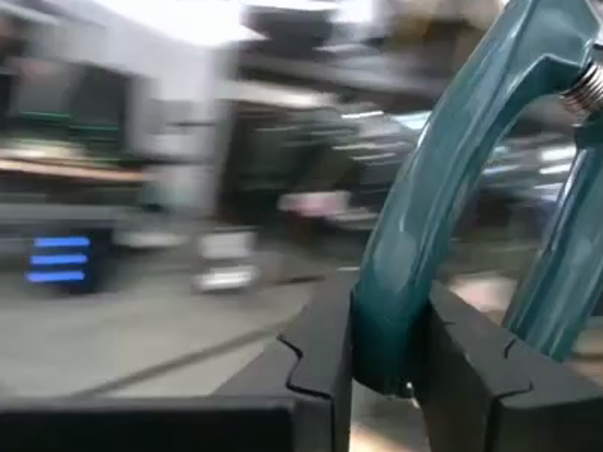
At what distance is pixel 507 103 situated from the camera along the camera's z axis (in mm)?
95

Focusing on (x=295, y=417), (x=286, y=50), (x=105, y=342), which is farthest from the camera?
(x=286, y=50)

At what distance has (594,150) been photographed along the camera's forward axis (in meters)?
0.112

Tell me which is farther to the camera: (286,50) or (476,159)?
(286,50)

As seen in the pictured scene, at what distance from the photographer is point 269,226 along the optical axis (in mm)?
5112

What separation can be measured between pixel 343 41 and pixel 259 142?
1314mm

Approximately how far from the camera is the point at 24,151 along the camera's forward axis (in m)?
3.460

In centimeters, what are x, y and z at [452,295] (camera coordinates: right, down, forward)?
(2.9, 1.3, 9.0)

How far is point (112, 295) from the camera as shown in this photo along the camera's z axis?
3633 millimetres

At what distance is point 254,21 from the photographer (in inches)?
192.03

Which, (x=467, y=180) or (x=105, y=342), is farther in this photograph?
(x=105, y=342)

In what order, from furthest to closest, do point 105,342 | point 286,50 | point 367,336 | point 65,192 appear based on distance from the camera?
point 286,50
point 65,192
point 105,342
point 367,336

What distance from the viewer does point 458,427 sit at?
0.070 m

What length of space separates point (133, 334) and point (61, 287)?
76.5 cm

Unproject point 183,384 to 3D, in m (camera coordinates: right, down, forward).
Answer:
(-0.617, 0.840, 2.651)

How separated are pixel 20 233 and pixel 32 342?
3.172ft

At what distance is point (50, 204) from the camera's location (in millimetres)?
3478

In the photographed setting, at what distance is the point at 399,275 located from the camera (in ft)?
0.298

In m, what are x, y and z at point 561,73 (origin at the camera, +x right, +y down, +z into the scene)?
(0.057, -0.034, 0.102)

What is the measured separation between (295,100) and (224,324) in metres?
2.426

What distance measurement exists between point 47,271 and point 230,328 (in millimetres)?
1282

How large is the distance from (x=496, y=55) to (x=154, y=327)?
3397 millimetres
